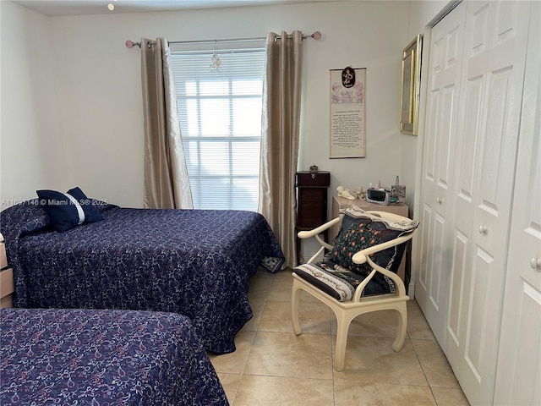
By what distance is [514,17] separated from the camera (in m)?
1.51

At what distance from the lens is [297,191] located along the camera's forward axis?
3.66 metres

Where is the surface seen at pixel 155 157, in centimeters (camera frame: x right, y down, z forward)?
(-110, -44, 374)

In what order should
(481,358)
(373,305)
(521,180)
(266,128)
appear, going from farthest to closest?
1. (266,128)
2. (373,305)
3. (481,358)
4. (521,180)

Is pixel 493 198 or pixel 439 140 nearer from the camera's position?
pixel 493 198

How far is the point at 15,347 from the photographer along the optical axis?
1.35m

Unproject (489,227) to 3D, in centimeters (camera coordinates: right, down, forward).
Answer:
(95, 10, 169)

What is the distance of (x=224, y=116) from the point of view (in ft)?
12.3

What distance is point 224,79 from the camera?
12.1ft

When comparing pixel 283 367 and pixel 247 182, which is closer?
pixel 283 367

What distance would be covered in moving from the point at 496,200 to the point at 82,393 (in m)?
1.67

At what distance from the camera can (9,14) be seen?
3.26 m

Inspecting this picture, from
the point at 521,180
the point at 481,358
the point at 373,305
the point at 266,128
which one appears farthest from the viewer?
the point at 266,128

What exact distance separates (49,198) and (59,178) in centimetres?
100

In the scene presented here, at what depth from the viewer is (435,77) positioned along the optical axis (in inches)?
101

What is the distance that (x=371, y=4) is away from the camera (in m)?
3.36

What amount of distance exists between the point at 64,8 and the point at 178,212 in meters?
2.09

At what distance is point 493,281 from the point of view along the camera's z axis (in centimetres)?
166

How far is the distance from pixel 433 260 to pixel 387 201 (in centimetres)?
67

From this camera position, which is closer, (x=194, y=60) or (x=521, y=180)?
(x=521, y=180)

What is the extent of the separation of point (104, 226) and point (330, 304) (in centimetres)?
184

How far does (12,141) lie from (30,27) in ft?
3.53

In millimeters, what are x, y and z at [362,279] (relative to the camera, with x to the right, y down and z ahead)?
(549, 458, 2330)
